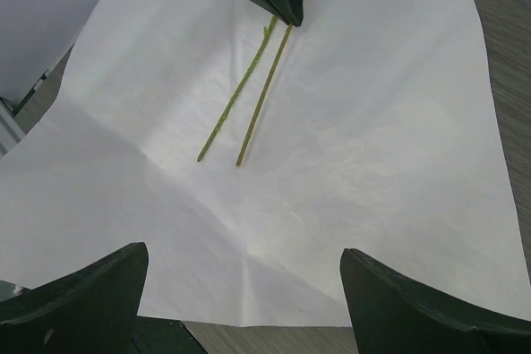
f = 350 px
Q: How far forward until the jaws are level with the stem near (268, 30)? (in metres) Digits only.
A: 0.366
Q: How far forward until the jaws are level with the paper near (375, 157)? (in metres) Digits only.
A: 0.198
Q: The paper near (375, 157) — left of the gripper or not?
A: No
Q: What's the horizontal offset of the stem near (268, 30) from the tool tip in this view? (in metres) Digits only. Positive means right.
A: +0.025
